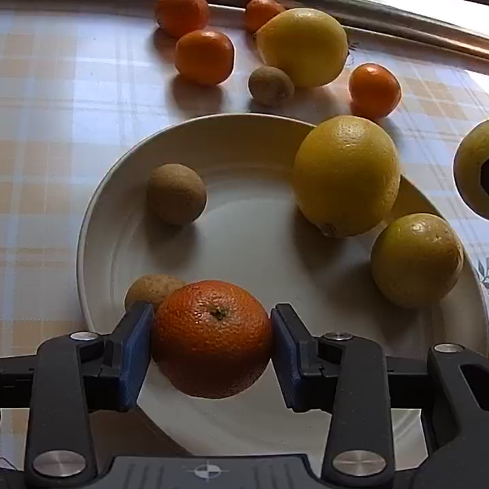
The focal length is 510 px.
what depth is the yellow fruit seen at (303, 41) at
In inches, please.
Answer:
approx. 12.5 inches
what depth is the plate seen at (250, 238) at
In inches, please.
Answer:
approx. 9.7 inches
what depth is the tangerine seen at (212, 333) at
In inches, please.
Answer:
approx. 5.0 inches
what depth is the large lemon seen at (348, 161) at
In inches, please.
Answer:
approx. 9.1 inches
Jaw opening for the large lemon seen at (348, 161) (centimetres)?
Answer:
approx. 5.3 centimetres
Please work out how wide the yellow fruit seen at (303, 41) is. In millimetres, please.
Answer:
approx. 59 millimetres
